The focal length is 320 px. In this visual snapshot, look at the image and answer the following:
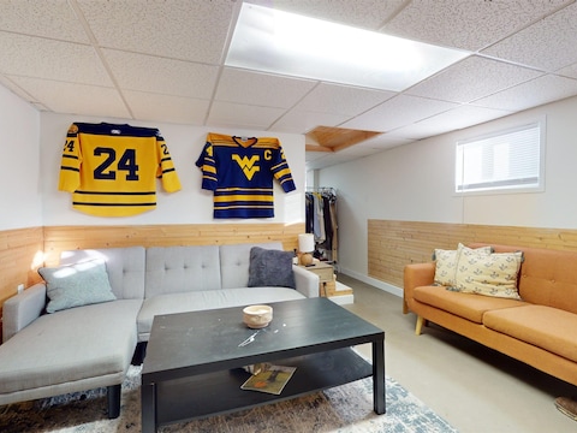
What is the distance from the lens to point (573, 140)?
2.45 metres

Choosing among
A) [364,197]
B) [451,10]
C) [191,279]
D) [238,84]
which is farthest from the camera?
[364,197]

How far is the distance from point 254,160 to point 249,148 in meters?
0.14

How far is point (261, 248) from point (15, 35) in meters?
2.29

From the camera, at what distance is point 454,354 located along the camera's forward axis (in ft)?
8.39

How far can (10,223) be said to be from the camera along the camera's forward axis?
2553 millimetres

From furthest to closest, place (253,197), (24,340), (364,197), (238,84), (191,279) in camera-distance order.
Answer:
(364,197), (253,197), (191,279), (238,84), (24,340)

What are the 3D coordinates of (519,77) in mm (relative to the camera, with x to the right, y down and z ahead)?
(1606, -962, 2117)

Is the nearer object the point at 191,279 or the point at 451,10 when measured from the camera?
the point at 451,10

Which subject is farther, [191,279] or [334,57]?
[191,279]

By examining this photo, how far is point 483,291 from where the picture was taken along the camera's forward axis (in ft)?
8.55

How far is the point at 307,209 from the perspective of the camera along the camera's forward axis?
5.49 m

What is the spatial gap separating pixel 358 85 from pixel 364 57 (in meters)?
0.28

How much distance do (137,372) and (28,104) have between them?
7.89 feet

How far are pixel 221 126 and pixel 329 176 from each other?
324 centimetres

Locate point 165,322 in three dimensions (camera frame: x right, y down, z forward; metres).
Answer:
(-0.76, 0.66, 2.02)

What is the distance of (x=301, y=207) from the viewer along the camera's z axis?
3907 millimetres

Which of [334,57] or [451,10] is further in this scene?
[334,57]

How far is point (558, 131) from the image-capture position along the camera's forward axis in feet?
8.40

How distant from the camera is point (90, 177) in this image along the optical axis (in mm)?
3138

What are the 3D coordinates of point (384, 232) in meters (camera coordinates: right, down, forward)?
(1.46, 0.24, 4.74)

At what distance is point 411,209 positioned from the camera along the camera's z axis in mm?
4199

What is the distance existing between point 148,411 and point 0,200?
202cm
